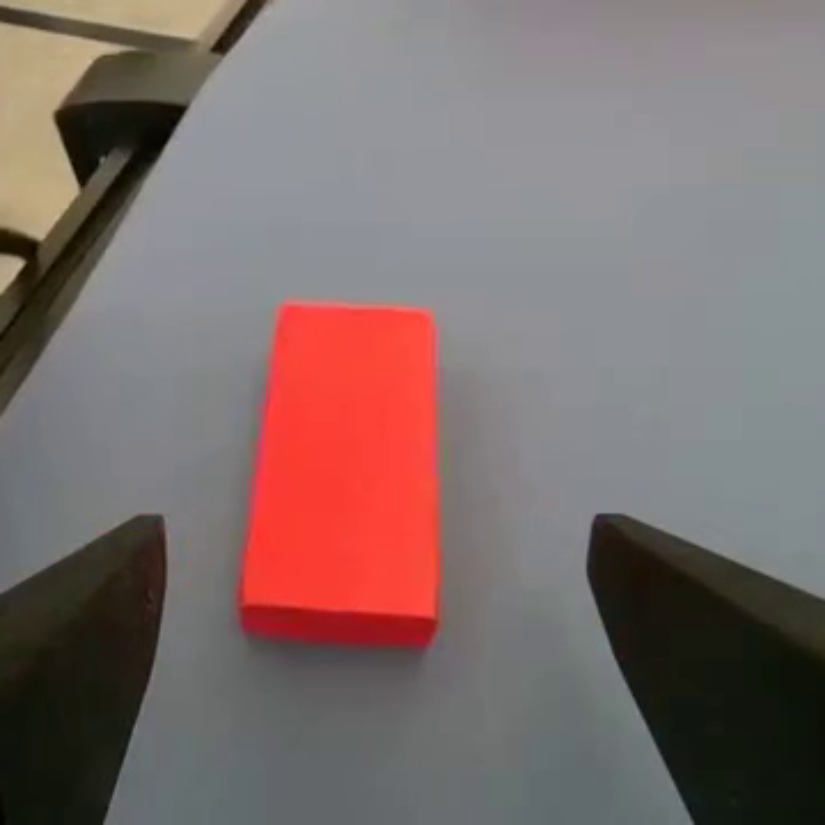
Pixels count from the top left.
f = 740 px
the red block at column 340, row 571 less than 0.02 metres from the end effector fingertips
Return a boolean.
true
